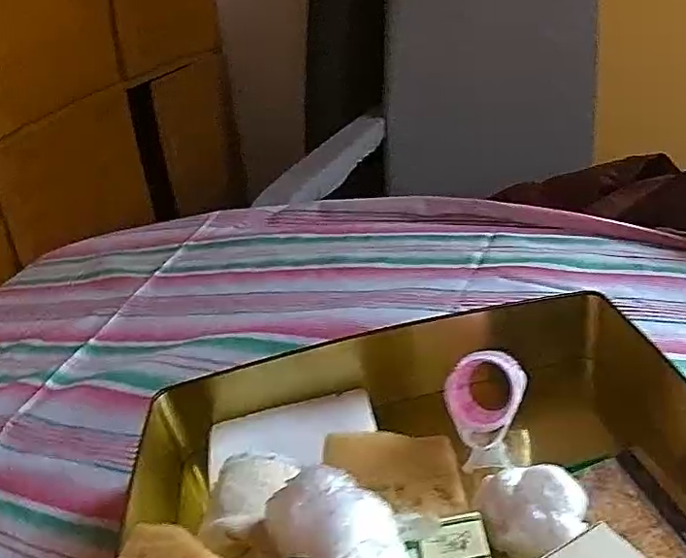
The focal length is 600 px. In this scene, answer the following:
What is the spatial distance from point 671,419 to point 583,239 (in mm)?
274

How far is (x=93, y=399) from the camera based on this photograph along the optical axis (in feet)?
1.430

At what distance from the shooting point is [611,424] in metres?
0.305

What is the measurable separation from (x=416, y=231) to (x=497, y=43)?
0.579 meters

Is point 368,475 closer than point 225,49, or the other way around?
point 368,475

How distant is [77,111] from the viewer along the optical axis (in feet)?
3.303

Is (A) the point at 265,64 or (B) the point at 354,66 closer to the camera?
(B) the point at 354,66

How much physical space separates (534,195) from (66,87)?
83.0 cm

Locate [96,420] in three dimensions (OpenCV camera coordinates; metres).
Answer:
(-0.188, 0.093, 0.411)

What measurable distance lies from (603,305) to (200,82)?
1.236 meters

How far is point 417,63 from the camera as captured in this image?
3.433 feet

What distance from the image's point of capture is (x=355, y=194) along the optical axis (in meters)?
1.152

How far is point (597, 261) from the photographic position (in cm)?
47.0

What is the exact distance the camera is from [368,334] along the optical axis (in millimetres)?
343

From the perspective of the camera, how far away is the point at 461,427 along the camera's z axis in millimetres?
266

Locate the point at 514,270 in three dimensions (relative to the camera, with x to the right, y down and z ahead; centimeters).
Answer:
(14.0, -0.9, 47.9)

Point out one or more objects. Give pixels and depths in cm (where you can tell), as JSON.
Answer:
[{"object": "pink roller", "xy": [484, 395]}, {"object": "striped tablecloth", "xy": [43, 351], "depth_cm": 53.0}, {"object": "small green box", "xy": [455, 555], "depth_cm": 21.5}, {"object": "cracker pack", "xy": [644, 516], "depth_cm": 22.1}, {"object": "white block", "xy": [290, 424], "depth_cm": 33.3}]

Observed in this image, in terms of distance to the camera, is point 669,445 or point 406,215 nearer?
point 669,445
